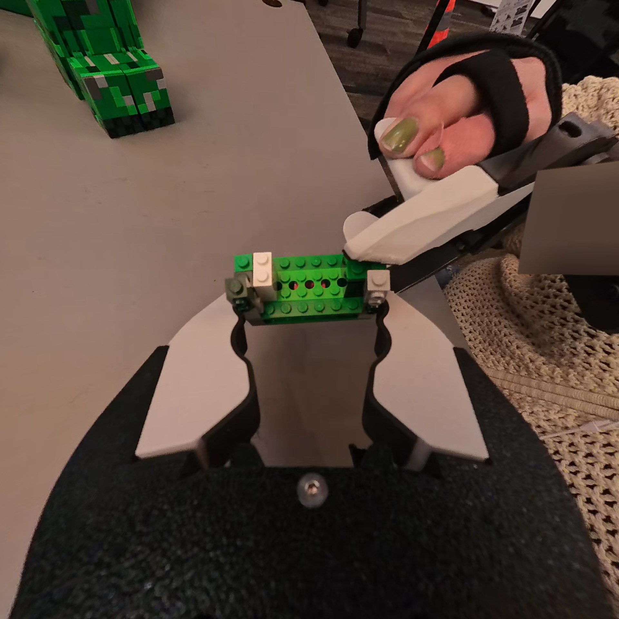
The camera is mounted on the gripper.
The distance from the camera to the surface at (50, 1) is 8in.
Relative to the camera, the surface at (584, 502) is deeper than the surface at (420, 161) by 3in.
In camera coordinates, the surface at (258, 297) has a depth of 5in.
